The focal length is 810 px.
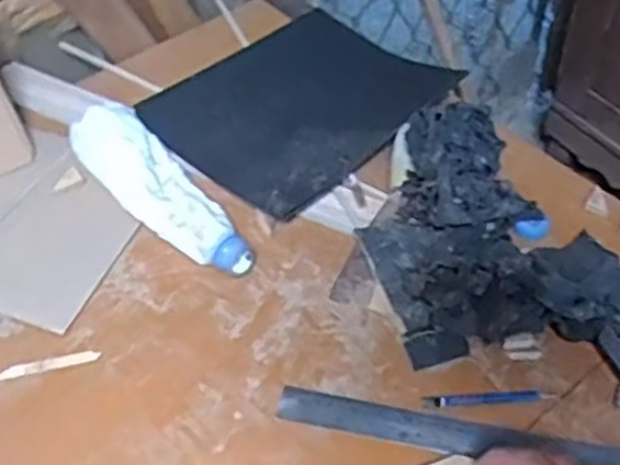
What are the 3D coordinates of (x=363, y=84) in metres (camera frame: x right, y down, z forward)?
(0.057, -0.156, 0.854)

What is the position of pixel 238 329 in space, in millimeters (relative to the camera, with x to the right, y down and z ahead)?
(-59, 81, 672)

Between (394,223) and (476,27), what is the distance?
1.233m

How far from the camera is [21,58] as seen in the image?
0.897 metres

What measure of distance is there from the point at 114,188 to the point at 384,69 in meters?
0.319

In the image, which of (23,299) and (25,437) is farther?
(23,299)

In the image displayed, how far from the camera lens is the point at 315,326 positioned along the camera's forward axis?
672mm

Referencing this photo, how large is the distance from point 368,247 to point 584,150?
1145mm

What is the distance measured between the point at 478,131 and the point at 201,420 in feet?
1.173

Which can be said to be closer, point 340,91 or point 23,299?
point 23,299

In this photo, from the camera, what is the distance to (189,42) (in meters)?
0.899

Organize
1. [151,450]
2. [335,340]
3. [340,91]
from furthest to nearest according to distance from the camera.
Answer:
[340,91] > [335,340] > [151,450]

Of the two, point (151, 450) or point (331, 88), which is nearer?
point (151, 450)

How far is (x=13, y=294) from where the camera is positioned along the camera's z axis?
2.289ft

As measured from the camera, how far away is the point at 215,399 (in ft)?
2.065

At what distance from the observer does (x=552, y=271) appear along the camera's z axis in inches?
25.84

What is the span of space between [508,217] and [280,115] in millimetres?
263

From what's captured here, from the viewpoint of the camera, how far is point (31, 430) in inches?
24.24

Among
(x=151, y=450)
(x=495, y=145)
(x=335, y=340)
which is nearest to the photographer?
(x=151, y=450)

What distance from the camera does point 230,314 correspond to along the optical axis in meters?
0.683

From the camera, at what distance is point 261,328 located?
67.3 cm

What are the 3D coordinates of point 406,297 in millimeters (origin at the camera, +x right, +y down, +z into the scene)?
(82, 55, 683)

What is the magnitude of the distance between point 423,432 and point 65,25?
0.605 meters
